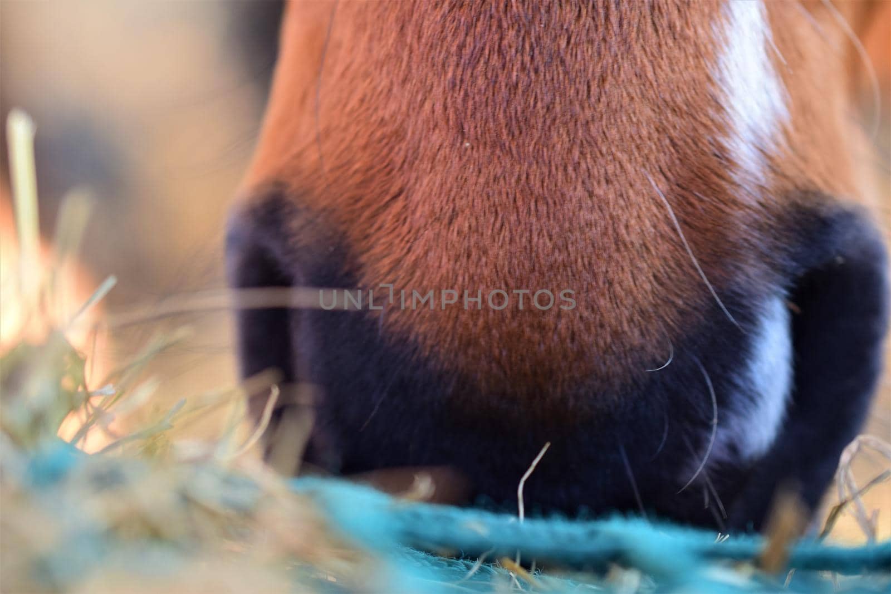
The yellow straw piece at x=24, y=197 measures 0.005 meters across.
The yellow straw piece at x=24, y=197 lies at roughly 0.207 meters from the camera.
